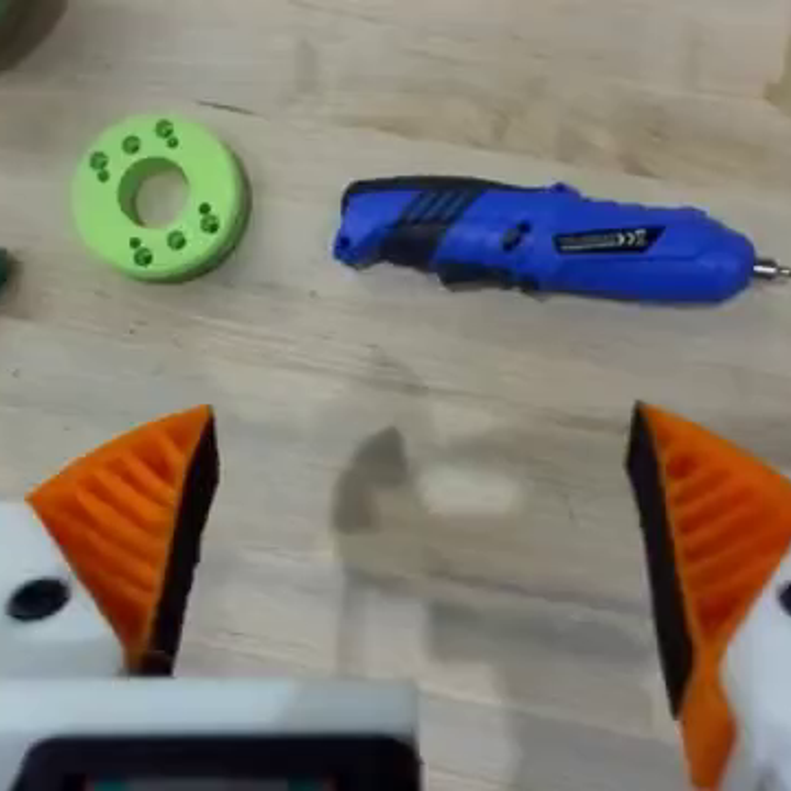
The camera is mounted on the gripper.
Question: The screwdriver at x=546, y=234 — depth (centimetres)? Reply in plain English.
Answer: Along the camera's viewing axis, the screwdriver at x=546, y=234 is 38.1 cm out.

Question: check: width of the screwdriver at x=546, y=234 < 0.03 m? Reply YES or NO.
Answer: NO

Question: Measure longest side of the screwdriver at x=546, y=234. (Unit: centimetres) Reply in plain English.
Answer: From one end to the other, the screwdriver at x=546, y=234 is roughly 20.1 cm.

